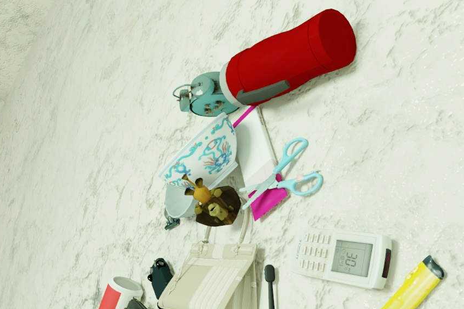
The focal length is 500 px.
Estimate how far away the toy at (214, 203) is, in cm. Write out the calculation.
Edges: (185, 194), (238, 194)
Actual span across the line of sight ≈ 7.8 cm
Span in pixels = 238 - 185 = 53 px
Distance from the camera = focal length · actual span / span in pixels = 500 · 7.8 / 53 = 73.6 cm
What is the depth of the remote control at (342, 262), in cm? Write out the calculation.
Edges: (295, 253), (390, 263)
Actual span across the line of sight ≈ 11.2 cm
Span in pixels = √((390 - 295)² + (263 - 253)²) = 96 px
Distance from the camera = focal length · actual span / span in pixels = 500 · 11.2 / 96 = 58.3 cm
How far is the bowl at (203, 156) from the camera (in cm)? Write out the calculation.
Edges: (167, 183), (232, 124)
Actual span across the line of sight ≈ 13.7 cm
Span in pixels = √((232 - 167)² + (183 - 124)²) = 88 px
Distance from the camera = focal length · actual span / span in pixels = 500 · 13.7 / 88 = 77.8 cm
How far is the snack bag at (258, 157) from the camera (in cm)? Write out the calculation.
Edges: (245, 118), (271, 209)
Actual span across the line of sight ≈ 14.6 cm
Span in pixels = √((271 - 245)² + (209 - 118)²) = 95 px
Distance from the camera = focal length · actual span / span in pixels = 500 · 14.6 / 95 = 76.8 cm
